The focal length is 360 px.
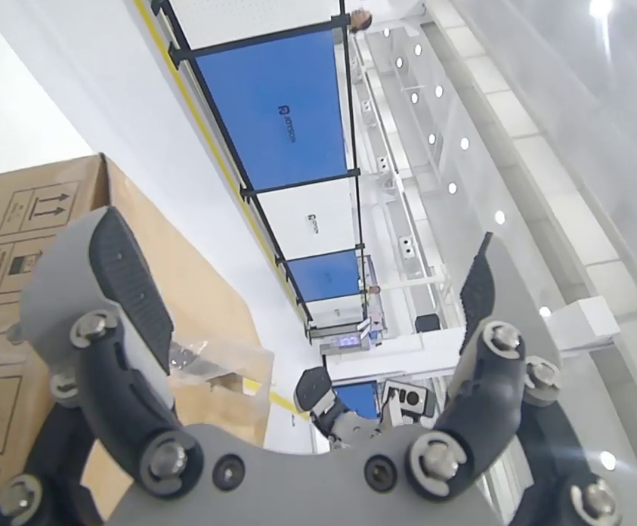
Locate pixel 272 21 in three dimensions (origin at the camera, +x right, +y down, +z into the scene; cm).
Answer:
(-28.7, -151.7, 208.2)

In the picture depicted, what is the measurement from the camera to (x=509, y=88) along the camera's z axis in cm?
569.8

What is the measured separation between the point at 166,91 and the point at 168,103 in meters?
0.077

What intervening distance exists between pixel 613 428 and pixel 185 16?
654.8 cm

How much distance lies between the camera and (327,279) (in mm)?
5047

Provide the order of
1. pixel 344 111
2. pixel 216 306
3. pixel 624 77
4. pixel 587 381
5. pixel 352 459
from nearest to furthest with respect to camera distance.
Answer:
pixel 352 459 < pixel 216 306 < pixel 344 111 < pixel 624 77 < pixel 587 381

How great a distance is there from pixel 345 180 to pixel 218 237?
4.587 feet

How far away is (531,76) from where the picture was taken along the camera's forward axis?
5284mm

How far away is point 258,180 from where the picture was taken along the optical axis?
132.88 inches

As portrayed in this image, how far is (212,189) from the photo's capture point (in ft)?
8.895

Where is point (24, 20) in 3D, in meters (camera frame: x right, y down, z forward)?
(-0.999, -0.811, 1.046)

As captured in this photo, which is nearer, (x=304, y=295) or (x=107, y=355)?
(x=107, y=355)

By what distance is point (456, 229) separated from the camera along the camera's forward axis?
7.157 meters

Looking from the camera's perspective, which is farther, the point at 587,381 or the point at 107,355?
the point at 587,381

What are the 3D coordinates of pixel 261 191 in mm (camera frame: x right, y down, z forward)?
(-555, -709, 3521)

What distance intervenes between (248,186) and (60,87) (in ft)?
7.389

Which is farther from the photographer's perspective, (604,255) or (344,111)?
(604,255)

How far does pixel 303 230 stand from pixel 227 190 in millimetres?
1260

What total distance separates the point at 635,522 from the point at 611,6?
20.466 feet

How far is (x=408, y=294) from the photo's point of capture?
689.9cm

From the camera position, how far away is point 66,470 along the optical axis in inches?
2.97

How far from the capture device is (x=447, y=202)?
24.089 feet

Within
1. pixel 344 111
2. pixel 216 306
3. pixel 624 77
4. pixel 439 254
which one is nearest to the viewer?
pixel 216 306
